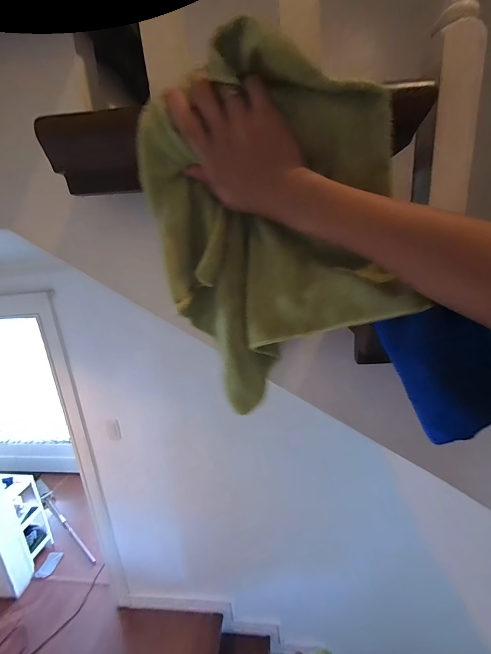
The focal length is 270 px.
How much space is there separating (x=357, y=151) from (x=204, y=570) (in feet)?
8.317

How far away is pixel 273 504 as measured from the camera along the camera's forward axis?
2.247 m

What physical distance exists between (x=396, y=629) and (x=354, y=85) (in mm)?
2959

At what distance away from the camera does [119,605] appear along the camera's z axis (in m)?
1.793

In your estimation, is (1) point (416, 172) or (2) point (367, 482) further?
(2) point (367, 482)

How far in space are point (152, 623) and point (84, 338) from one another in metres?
1.916

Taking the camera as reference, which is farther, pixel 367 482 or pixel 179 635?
pixel 367 482

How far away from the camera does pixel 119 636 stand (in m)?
1.735

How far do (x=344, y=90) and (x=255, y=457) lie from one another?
2.481m

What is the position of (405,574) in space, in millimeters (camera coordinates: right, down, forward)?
(1128, 1748, 1919)

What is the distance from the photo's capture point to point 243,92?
22.3 centimetres

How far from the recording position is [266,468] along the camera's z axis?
2.322 metres

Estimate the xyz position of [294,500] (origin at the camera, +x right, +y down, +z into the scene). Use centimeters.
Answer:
(40.6, 144.7, 226.4)

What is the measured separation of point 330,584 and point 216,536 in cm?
92.5

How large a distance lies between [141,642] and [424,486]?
2.254 metres

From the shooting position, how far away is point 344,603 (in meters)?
1.977

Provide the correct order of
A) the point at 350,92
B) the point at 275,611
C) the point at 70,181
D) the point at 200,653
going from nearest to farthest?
1. the point at 350,92
2. the point at 70,181
3. the point at 200,653
4. the point at 275,611

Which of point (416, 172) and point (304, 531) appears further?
point (304, 531)

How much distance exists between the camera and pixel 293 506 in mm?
2248

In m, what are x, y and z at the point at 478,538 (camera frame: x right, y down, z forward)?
(0.426, 0.387, 0.497)

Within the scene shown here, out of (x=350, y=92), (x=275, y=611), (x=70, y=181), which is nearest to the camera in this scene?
(x=350, y=92)

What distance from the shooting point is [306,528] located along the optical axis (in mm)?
2194

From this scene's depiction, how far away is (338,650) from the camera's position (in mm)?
1882
